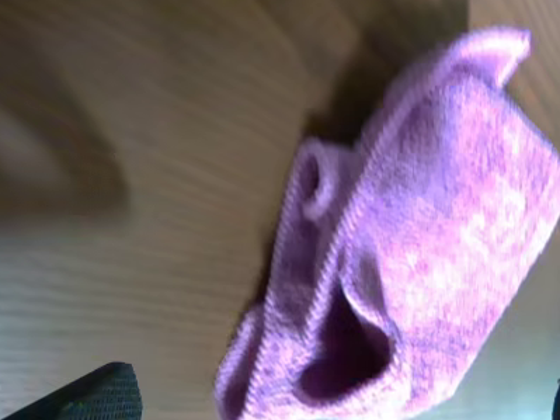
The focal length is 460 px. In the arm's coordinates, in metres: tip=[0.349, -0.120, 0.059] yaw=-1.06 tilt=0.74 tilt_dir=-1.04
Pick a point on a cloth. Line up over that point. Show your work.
Cloth: pixel (420, 212)
Where the gripper would land: (186, 261)
Gap right in the image ≈ 0.064 m
Gap up in the image ≈ 0.012 m
Image right, in the arm's axes = (cos(yaw), sin(yaw)) = (cos(-1.06), sin(-1.06)) = (0.489, -0.872)
Image up, in the arm's axes = (-sin(yaw), cos(yaw)) = (0.872, 0.489)
Move = gap right * image right + gap up * image up = 0.064 * (0.489, -0.872) + 0.012 * (0.872, 0.489) = (0.042, -0.050) m
Goal = tip + move = (0.349, -0.120) + (0.042, -0.050) = (0.391, -0.170) m
Distance to move = sqrt(0.042^2 + (-0.050)^2) = 0.065 m
Lined up to begin with (within 0.02 m)? 0.065 >= 0.02, so no
